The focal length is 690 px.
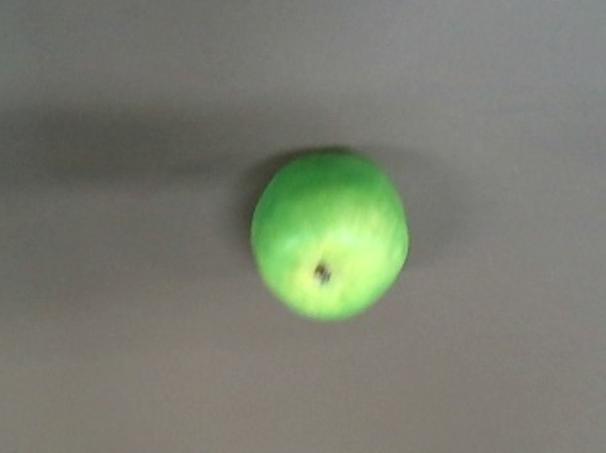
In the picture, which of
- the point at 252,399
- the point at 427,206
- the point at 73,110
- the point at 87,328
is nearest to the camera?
the point at 73,110

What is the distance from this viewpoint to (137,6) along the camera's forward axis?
1.069 feet

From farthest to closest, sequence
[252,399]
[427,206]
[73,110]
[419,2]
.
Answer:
[252,399]
[427,206]
[73,110]
[419,2]

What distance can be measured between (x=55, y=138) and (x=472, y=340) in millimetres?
274

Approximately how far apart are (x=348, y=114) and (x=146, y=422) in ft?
0.83

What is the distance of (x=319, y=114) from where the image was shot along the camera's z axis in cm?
35.5

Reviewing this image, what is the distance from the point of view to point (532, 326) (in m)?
0.43

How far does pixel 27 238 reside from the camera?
0.39 metres

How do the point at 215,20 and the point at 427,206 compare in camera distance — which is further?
the point at 427,206

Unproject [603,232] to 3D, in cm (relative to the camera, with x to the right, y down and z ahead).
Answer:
(17.3, 0.3, 39.3)

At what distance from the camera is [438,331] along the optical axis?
0.43 metres

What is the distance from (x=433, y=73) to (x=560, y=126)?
76 millimetres

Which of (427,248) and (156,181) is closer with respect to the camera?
(156,181)

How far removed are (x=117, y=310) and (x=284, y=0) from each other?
210 millimetres

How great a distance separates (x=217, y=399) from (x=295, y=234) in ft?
0.58

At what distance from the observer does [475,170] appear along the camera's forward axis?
0.37 meters

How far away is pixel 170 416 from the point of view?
1.514 ft

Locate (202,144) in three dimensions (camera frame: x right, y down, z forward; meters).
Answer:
(-0.053, -0.044, 0.363)

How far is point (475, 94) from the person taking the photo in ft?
1.15

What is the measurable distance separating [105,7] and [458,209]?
21.2 centimetres

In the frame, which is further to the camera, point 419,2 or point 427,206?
point 427,206

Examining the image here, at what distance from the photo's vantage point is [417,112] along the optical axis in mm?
355

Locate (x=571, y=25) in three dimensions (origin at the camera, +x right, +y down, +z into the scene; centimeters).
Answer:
(13.1, -9.9, 33.3)
